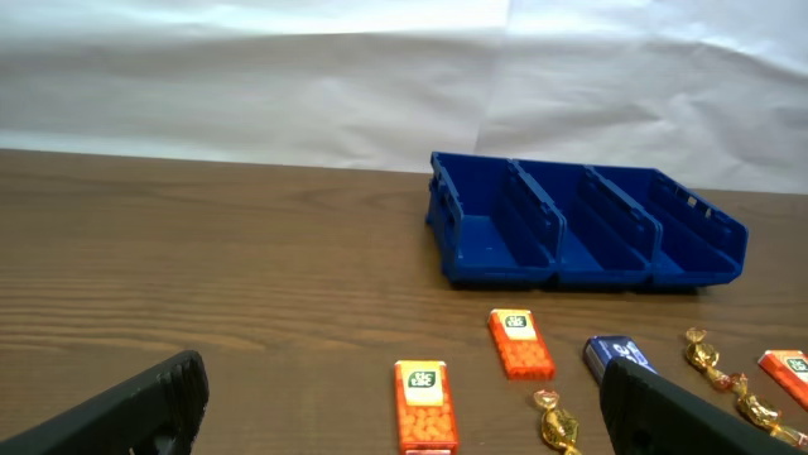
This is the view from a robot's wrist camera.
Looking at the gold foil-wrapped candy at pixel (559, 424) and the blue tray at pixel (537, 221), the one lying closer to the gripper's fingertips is the gold foil-wrapped candy.
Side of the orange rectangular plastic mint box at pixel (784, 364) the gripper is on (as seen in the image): left
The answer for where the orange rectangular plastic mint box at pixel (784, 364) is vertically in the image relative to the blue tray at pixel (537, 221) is down.
